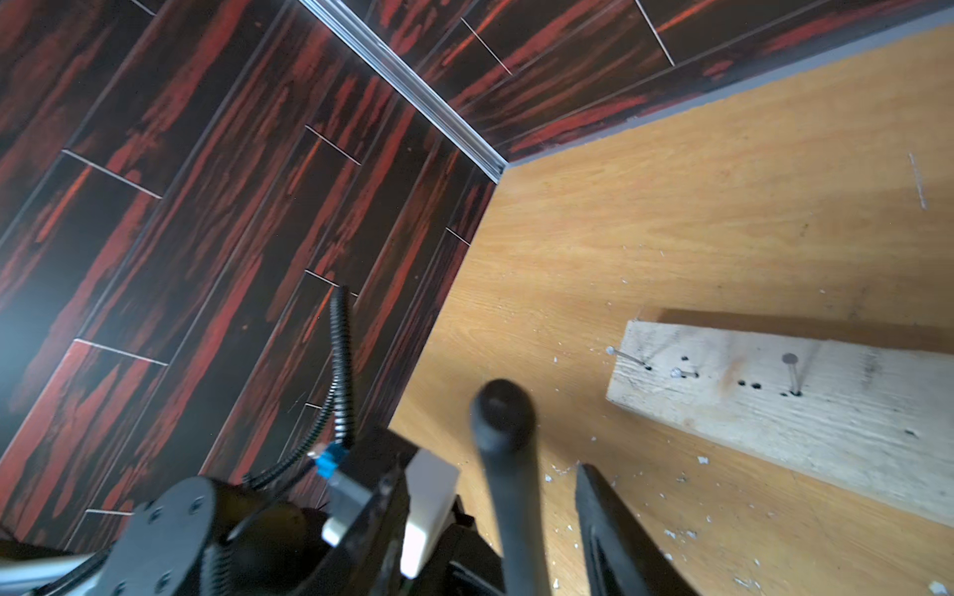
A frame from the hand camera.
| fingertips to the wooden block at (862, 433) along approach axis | 79 millimeters |
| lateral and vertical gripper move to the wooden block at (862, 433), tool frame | Right 219 millimeters / down 65 millimeters |
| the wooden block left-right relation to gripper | Right |
